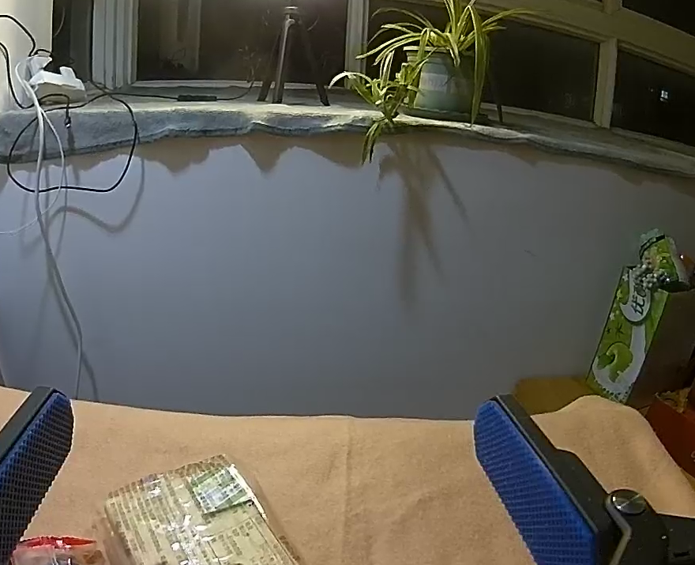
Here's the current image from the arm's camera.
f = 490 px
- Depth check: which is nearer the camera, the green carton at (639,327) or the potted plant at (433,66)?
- Should be the potted plant.
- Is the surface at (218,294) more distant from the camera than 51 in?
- No
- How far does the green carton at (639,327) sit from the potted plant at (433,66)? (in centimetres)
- The distance is about 55.6 cm.
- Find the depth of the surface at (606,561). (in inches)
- 2.4 in or so.
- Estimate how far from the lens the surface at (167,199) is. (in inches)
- 26.4 in.
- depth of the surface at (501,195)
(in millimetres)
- Looks like 728 mm.
